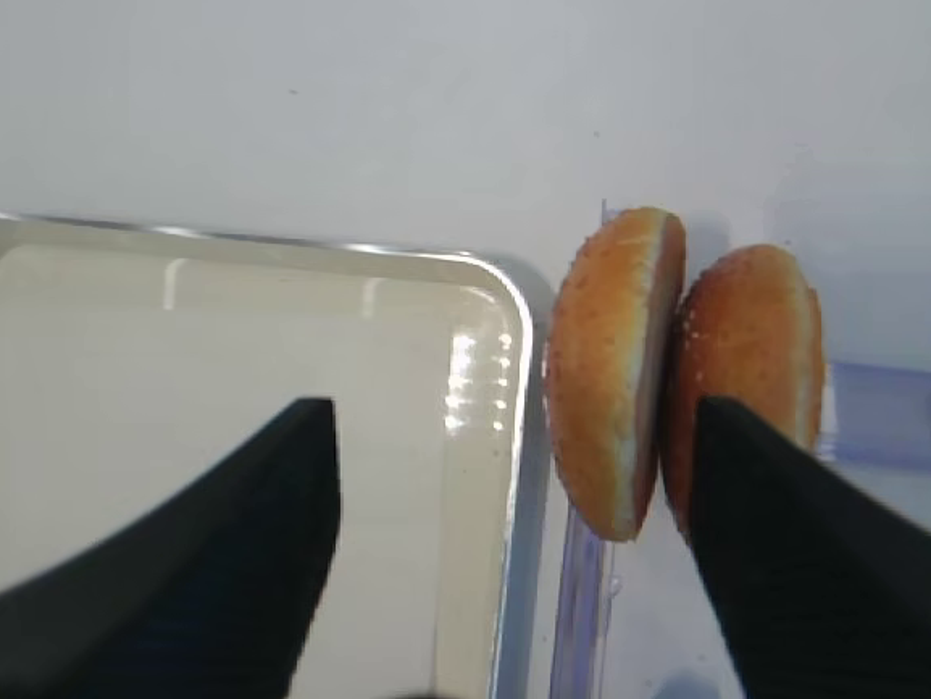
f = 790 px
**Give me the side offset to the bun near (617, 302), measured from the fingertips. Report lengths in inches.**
right by 1.0 in

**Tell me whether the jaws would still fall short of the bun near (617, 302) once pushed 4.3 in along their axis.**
no

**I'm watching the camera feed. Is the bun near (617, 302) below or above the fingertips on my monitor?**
above

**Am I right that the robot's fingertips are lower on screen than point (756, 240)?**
yes

